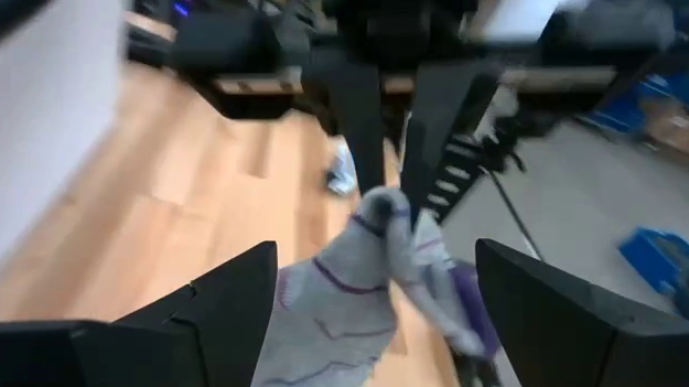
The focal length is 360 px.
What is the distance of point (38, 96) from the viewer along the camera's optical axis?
29.0cm

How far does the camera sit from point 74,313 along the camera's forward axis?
11.56 inches

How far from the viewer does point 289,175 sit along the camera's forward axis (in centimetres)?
52.9

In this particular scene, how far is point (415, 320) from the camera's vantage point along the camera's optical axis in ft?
1.36

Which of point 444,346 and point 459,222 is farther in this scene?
point 459,222

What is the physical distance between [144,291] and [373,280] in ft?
0.93

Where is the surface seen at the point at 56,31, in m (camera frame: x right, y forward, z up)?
(-0.235, 0.292, 0.132)

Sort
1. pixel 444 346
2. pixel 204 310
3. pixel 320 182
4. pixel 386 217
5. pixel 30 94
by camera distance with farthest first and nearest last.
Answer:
pixel 320 182 → pixel 444 346 → pixel 30 94 → pixel 386 217 → pixel 204 310

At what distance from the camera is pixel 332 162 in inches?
22.83

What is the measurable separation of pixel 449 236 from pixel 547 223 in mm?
956

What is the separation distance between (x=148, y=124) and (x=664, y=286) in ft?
9.89

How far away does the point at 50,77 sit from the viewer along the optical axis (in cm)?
30.1

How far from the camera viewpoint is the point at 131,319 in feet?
0.20

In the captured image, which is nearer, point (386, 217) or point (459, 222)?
point (386, 217)

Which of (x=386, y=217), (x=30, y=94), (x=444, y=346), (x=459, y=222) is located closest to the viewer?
(x=386, y=217)

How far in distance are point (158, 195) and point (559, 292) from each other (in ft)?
1.42

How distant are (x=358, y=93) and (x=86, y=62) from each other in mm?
354

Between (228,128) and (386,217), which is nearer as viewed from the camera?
(386,217)

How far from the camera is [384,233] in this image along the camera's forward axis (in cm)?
13.6

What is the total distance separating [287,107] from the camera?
0.653ft

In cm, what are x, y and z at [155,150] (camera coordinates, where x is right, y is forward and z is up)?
(-24.7, 46.8, 5.6)

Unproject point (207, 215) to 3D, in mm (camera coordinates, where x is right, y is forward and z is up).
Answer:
(-160, 420, -26)

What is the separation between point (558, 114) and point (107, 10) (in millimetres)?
425
